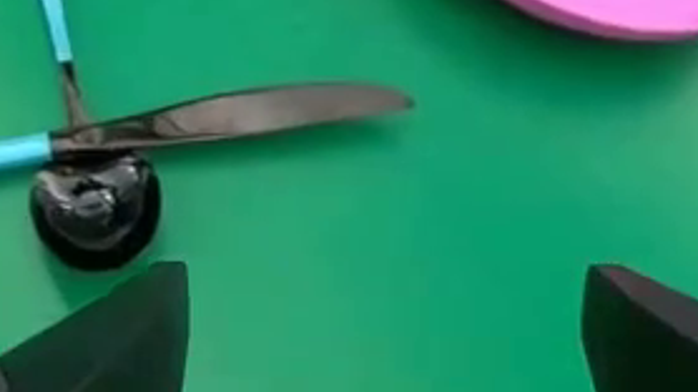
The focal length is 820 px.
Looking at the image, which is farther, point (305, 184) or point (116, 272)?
point (305, 184)

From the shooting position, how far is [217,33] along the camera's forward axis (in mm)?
317

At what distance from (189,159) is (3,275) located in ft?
0.239

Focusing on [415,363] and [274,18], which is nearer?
[415,363]

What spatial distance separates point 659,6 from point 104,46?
0.243 metres

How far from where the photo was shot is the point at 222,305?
0.264 meters

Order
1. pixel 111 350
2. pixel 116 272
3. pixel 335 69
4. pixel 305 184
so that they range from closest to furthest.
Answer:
pixel 111 350, pixel 116 272, pixel 305 184, pixel 335 69

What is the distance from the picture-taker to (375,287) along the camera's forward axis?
280 millimetres

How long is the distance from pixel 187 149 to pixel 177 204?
22mm

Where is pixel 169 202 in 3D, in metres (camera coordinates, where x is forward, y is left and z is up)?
(0.278, 0.062, -0.002)

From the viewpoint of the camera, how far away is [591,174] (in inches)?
12.74

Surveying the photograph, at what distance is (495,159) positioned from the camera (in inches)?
12.47

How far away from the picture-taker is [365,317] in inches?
10.78

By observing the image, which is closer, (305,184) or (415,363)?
(415,363)

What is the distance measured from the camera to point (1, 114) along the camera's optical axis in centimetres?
27.9

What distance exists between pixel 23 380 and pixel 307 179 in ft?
0.739

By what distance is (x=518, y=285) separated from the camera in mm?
293

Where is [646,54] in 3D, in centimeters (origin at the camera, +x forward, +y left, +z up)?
(36.3, -13.1, 6.3)

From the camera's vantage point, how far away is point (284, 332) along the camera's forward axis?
26.5 cm

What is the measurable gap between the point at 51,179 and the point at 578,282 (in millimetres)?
185

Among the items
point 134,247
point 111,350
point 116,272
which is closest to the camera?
point 111,350

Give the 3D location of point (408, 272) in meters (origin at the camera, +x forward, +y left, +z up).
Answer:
(0.285, -0.020, -0.026)
